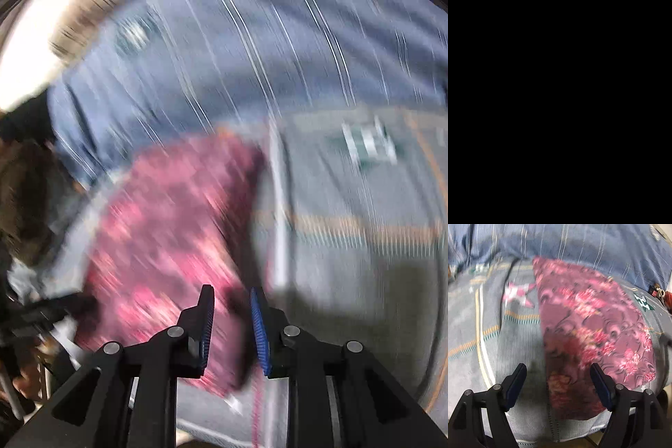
<question>Give the 3D distance separating the blue plaid blanket seen at (x=563, y=242) and the floral garment seen at (x=586, y=326). Answer in mm. No need to be exact. Format: JSON</question>
<answer>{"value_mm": 375}</answer>
<question>Which is at a greater distance from the camera, pixel (x=509, y=308) or the blue plaid blanket seen at (x=563, y=242)? Format: JSON</question>
<answer>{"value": "blue plaid blanket seen at (x=563, y=242)"}</answer>
<question>Tell me by how much pixel (x=469, y=301) is farther from the camera than the grey patterned bedsheet seen at (x=465, y=326). Answer in mm. No need to be exact. Format: JSON</question>
<answer>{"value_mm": 24}</answer>
<question>Which object, pixel (x=483, y=378) or pixel (x=631, y=255), has more distance to the camera? Format: JSON</question>
<answer>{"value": "pixel (x=631, y=255)"}</answer>
<question>Distance of the floral garment seen at (x=586, y=326) from the lens? Answer in mm. No need to be exact. Format: JSON</question>
<answer>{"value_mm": 151}</answer>
<question>What's the depth of pixel (x=505, y=287) in this frame? Answer in mm. No need to be exact. Format: JSON</question>
<answer>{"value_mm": 203}</answer>
<question>Of pixel (x=516, y=389) and pixel (x=640, y=300), is the latter farther from the camera? Format: JSON</question>
<answer>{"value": true}</answer>
<question>How distant is the grey patterned bedsheet seen at (x=465, y=326) from pixel (x=631, y=255)? Answer in mm. No need to be exact. Format: JSON</question>
<answer>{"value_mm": 649}</answer>
